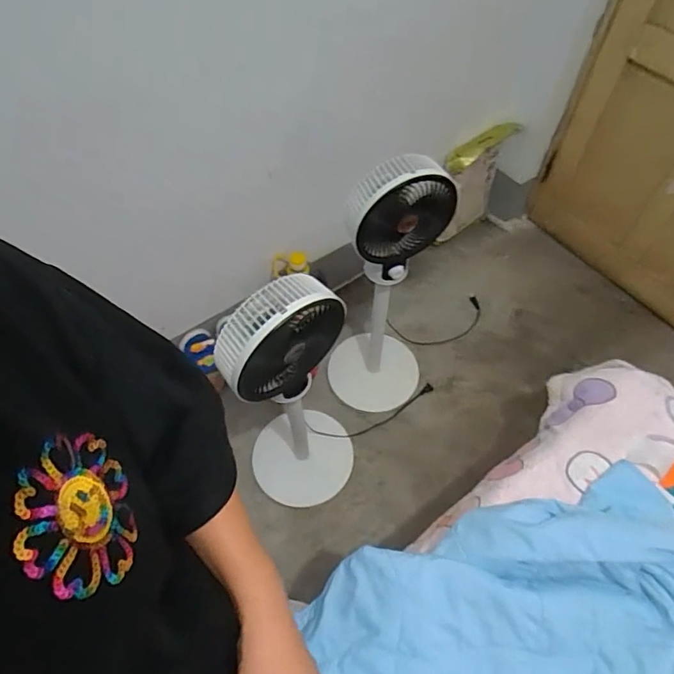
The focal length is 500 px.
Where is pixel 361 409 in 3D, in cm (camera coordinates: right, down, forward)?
(7.7, 22.8, 156.8)

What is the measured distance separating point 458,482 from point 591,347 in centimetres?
66.1

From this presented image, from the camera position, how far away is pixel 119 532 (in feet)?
0.934

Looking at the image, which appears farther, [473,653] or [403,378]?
[403,378]

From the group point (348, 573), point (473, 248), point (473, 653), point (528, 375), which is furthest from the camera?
point (473, 248)

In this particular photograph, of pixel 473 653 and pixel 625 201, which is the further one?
pixel 625 201

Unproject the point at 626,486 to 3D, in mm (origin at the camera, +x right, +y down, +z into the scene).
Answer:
(504, 260, 871)

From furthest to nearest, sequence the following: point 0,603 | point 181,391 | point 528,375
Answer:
point 528,375
point 181,391
point 0,603

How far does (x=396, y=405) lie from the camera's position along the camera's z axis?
1.583 meters

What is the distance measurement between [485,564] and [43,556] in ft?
2.253

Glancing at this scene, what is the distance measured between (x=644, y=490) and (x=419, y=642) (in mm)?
469

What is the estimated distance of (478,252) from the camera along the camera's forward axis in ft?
6.488

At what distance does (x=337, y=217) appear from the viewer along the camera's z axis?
4.518ft

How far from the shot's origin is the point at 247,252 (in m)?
1.570

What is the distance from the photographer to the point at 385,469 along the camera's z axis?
4.805 feet

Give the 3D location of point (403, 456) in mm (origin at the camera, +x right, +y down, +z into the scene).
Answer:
(199, 356, 1485)

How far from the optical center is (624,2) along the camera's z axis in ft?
5.232

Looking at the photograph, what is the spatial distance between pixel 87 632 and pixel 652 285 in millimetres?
2036

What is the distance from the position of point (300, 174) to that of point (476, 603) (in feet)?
3.354

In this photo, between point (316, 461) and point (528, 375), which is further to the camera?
point (528, 375)

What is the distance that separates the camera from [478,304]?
1.818m

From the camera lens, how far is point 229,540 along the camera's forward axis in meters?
0.393

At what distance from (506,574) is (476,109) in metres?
1.302
